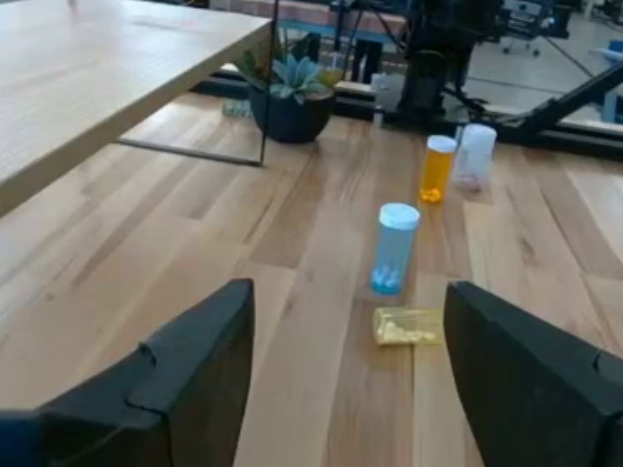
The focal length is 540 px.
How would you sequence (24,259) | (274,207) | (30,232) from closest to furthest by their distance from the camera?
(24,259)
(30,232)
(274,207)

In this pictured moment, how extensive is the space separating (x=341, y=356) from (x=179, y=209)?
0.213 meters

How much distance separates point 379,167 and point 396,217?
240mm

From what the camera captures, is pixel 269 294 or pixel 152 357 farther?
pixel 269 294

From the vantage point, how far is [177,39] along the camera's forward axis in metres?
0.379

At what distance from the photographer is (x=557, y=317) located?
39.1 cm

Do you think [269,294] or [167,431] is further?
[269,294]

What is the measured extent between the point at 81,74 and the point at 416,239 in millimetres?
297

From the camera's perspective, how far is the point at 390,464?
273mm

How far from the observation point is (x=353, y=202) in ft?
1.696

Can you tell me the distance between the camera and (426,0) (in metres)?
0.539

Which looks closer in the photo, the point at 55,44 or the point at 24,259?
the point at 55,44

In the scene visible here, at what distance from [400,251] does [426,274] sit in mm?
55

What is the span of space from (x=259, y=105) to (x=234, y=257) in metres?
0.242

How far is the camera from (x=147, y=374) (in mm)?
67

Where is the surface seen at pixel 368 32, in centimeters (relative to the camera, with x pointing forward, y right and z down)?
(169.8, 18.1, -64.1)

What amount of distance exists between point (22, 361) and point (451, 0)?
1.599ft

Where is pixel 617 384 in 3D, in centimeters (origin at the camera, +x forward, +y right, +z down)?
(6.6, 3.7, 1.8)

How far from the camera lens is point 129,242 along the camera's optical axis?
1.362 feet

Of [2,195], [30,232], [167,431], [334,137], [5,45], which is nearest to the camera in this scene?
[167,431]

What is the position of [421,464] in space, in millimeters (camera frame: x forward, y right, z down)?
(275, 55, 116)

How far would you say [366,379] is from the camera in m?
0.321

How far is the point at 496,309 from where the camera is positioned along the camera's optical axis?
91 millimetres
